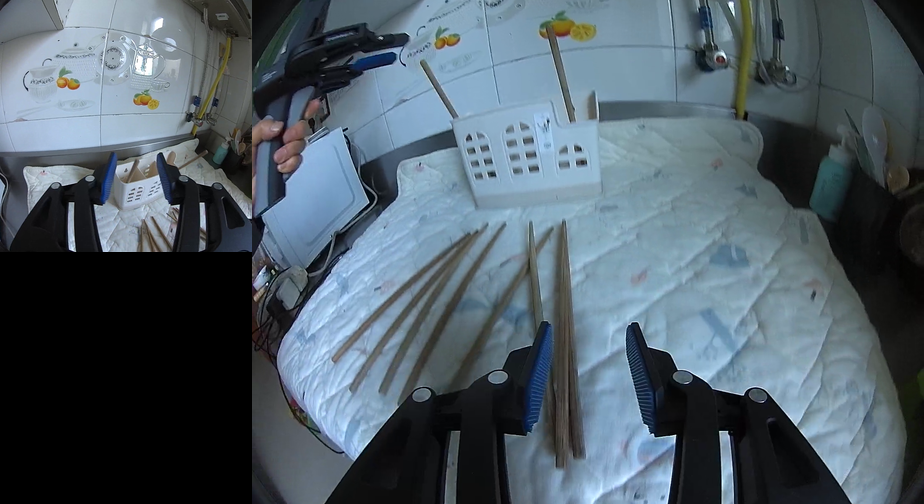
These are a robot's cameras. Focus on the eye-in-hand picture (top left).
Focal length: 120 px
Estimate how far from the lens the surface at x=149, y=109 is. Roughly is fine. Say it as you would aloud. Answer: Forty centimetres.
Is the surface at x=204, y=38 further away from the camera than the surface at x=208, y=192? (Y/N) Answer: Y.
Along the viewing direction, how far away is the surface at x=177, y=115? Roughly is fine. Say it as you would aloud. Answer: Forty-six centimetres.
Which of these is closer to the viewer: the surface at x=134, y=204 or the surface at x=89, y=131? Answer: The surface at x=134, y=204.
